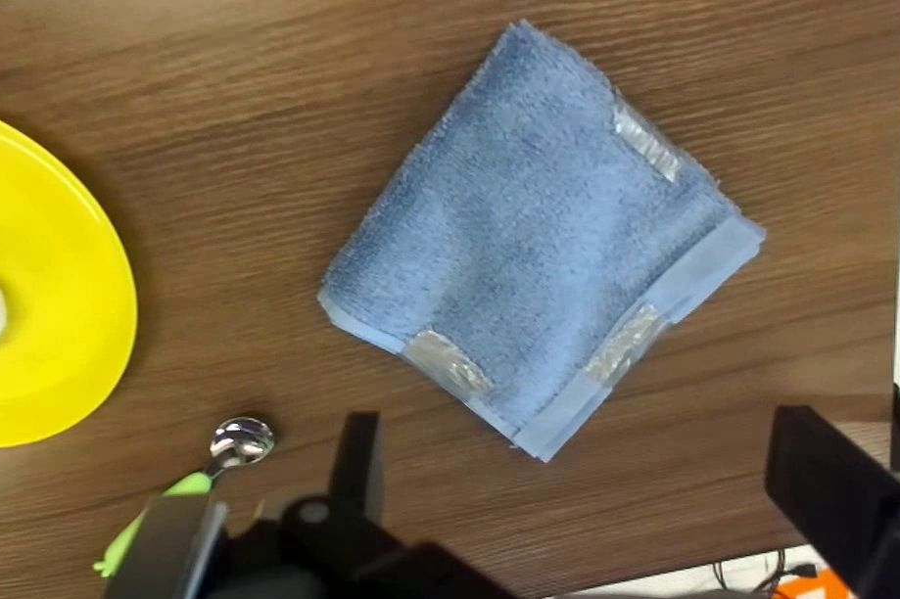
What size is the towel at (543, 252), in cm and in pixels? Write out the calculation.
Physical size ≈ 17.0 cm
Endpoints: (441, 384), (646, 121)
Apparent size = √((646 − 441)² + (384 − 121)²) = 333 px
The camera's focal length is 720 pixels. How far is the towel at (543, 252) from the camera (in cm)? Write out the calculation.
Distance from the camera = focal length × physical size / apparent size = 720 × 17.0 / 333 = 36.8 cm
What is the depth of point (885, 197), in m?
0.381
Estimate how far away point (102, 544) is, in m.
0.463
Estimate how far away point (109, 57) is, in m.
0.337
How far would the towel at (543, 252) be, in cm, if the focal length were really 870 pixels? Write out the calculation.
Distance from the camera = focal length × physical size / apparent size = 870 × 17.0 / 333 = 44.4 cm
